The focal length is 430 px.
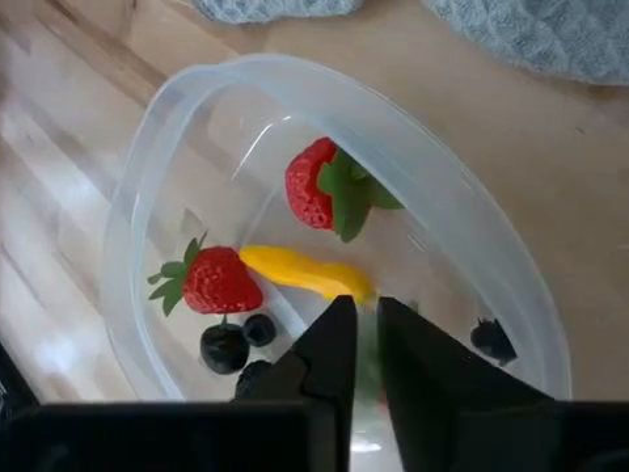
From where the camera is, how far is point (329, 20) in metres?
0.16

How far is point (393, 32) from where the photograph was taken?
0.15 meters

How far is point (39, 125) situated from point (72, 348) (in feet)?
0.63

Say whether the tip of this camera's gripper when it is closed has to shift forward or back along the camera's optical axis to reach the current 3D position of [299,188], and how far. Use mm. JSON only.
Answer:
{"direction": "forward", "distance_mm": 33}

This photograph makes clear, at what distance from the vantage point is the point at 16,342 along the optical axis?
47.6cm

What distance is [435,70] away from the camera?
140mm

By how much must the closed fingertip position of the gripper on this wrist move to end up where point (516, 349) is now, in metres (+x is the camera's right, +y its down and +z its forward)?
(0.051, 0.016, 0.022)

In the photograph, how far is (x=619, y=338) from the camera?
121 millimetres

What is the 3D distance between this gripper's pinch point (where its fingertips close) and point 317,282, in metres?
0.06

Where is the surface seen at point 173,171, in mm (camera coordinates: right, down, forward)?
(-80, -37, 243)

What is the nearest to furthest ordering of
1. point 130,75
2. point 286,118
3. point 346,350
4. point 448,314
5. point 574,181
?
point 346,350 → point 574,181 → point 448,314 → point 286,118 → point 130,75

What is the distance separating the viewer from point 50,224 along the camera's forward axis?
357 millimetres

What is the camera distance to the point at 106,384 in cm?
35.1

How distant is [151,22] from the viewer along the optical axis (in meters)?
0.23

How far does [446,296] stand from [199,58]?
0.16m

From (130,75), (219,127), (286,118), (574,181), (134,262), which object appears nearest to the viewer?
(574,181)

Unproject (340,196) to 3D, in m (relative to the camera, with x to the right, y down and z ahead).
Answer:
(0.008, -0.013, 0.137)

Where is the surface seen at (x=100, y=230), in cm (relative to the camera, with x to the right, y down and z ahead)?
(-15.2, -0.4, 30.5)

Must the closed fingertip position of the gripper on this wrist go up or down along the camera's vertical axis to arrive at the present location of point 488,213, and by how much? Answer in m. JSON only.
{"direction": "up", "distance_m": 0.028}

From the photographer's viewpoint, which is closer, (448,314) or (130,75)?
(448,314)

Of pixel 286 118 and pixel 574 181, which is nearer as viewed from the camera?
pixel 574 181

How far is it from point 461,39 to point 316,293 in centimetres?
11.3

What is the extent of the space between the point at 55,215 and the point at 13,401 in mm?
261

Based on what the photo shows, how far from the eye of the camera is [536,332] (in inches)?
5.18

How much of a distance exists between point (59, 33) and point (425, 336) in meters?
0.32

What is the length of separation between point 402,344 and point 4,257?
497 millimetres

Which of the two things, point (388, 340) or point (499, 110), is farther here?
point (499, 110)
